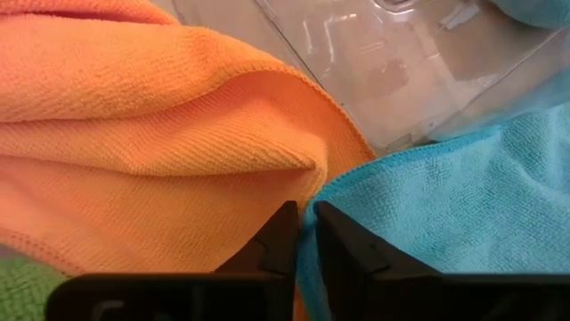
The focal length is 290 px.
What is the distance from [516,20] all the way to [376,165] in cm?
18.2

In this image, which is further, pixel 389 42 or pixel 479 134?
pixel 389 42

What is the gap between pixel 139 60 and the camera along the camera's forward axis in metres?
0.111

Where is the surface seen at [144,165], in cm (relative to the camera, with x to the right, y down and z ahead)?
(-5.5, 0.1, 11.7)

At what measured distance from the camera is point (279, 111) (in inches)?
5.00

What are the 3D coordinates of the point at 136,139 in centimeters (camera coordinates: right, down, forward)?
(-5.9, -0.9, 11.7)

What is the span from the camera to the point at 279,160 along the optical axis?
0.112 meters

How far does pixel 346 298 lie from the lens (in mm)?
76

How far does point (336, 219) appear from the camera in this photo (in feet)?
0.287

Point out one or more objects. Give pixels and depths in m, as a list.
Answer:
- orange towel [159,134]: 0.119 m

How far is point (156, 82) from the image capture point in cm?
11.3

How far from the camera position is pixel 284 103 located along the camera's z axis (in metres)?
0.128

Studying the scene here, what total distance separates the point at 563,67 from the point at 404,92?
0.430ft

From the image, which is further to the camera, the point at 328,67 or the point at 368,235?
the point at 328,67

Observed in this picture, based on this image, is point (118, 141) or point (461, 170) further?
point (461, 170)

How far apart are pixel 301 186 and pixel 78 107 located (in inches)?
3.53

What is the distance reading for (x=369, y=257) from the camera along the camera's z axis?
0.213ft

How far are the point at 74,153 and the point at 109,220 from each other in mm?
30
